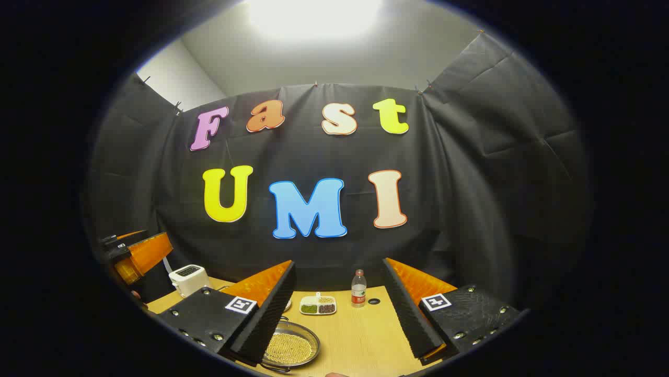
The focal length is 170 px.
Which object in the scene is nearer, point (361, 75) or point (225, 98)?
point (225, 98)

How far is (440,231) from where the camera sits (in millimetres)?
747

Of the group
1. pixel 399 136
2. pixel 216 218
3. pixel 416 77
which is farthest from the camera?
pixel 416 77

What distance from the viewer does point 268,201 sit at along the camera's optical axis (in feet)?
2.49

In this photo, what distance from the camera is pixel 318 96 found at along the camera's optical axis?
0.82 metres

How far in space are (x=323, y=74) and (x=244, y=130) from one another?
1.83 m

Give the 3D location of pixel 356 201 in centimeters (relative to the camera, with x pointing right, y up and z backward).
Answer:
(9.8, -4.9, -78.0)

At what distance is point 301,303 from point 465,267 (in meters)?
0.81

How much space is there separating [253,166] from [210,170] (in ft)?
0.87

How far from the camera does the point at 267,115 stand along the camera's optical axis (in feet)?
2.58

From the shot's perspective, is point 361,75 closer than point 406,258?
No

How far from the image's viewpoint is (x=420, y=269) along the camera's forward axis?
742mm

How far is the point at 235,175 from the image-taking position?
2.410 feet

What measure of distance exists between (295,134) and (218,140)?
0.47 meters

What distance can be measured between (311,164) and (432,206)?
669 millimetres

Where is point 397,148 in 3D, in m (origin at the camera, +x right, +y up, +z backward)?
(0.323, 0.260, -0.812)

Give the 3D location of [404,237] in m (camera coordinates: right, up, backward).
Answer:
(0.348, -0.259, -0.769)

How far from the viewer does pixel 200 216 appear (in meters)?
0.69

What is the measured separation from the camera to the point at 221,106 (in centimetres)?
76.9

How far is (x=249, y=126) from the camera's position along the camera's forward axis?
77.2 centimetres

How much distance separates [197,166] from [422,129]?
133.5cm

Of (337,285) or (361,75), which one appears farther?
(361,75)

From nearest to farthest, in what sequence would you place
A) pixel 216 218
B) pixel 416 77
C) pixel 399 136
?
pixel 216 218 < pixel 399 136 < pixel 416 77
